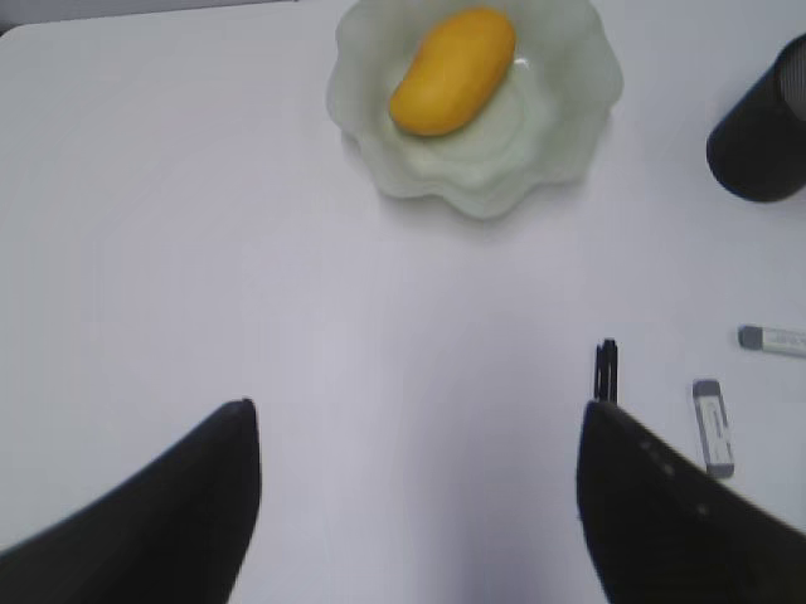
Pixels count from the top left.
Q: sideways move needed to align with the grey-and-white eraser located at [751, 334]?
A: Right: 237 millimetres
Q: how much to nudge the hand left or right for the mango located at [462, 59]
A: Right: 37 millimetres
Q: How much should the hand move up or down, in its own frame, to line up with the mango located at [462, 59]?
A: Up: 63 millimetres
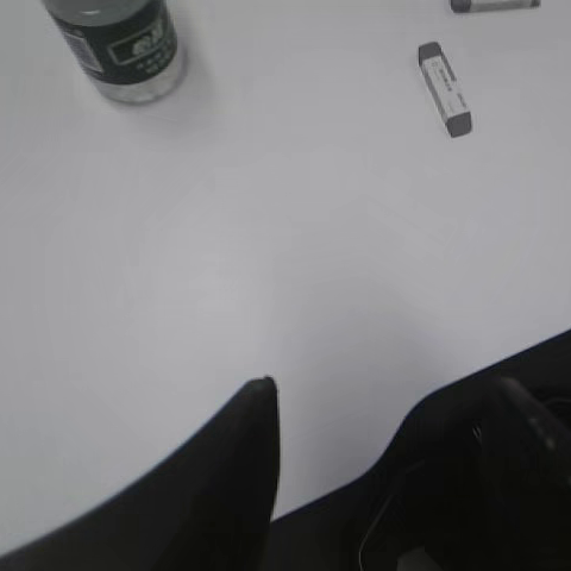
Q: sideways move needed to align with the grey-and-white eraser located at [432, 60]?
A: Right: 37 millimetres
Q: how much to nudge the hand left or right for the bottle located at [123, 41]
A: Left: 133 millimetres
Q: How much should the hand move up or down, in its own frame, to line up with the grey-and-white eraser located at [432, 60]?
A: Up: 62 millimetres
